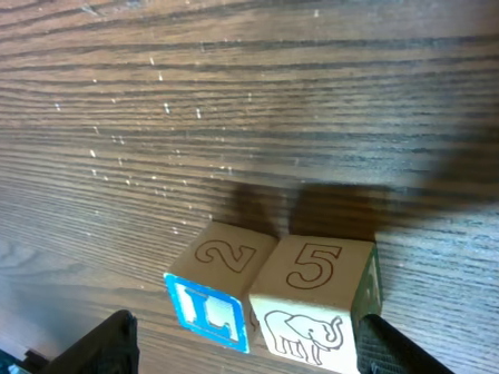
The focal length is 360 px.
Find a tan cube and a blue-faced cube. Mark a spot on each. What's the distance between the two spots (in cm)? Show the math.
Tan cube: at (318, 284), depth ≈ 10.2 cm
Blue-faced cube: at (213, 272), depth ≈ 12.0 cm
Offset in the image plane ≈ 3.2 cm
Depth offset = 12.0 − 10.2 = 1.8 cm
Distance = √(offset in the image plane² + depth offset²) = √(3.2² + 1.8²) = 3.7 cm
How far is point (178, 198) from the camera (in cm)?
14.6
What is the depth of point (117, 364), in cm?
7.8
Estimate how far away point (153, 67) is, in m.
0.115
